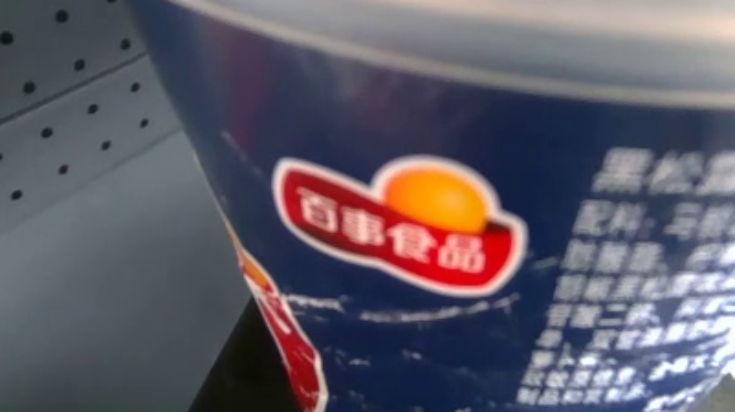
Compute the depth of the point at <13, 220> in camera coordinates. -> 11.9 inches
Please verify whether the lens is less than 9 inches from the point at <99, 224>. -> No
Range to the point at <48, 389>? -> 13.3 inches
